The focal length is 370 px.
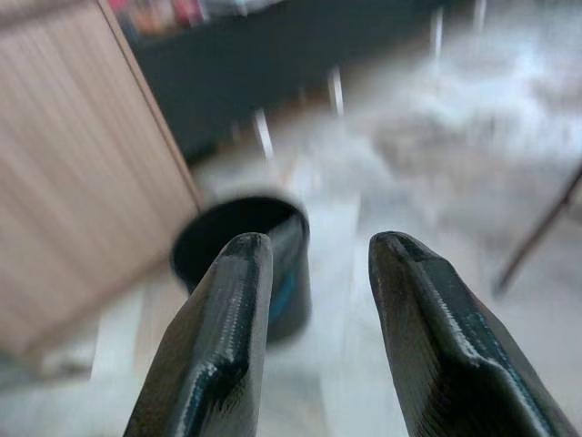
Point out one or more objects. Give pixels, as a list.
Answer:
- bin (218, 224)

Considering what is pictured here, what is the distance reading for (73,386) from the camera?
2.914ft

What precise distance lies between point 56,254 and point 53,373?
0.310 m

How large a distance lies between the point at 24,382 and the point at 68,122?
65.9cm

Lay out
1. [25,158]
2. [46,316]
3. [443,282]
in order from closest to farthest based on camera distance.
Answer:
[443,282]
[25,158]
[46,316]

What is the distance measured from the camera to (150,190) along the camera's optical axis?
3.098ft

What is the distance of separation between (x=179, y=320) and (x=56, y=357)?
1.126m

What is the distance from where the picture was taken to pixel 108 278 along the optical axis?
98.2cm

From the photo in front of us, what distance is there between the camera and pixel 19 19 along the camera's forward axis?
0.649 m

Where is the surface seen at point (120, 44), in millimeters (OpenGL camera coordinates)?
(-355, 351, -759)

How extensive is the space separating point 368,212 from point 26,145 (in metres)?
0.874

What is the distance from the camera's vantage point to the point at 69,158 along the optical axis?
2.613ft

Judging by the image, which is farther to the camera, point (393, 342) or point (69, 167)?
point (69, 167)

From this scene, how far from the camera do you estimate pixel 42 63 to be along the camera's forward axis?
2.271ft

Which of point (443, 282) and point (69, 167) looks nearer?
point (443, 282)

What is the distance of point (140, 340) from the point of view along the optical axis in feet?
3.100

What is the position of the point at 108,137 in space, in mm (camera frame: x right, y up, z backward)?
(-413, 174, -826)

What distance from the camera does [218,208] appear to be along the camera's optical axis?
34.98 inches
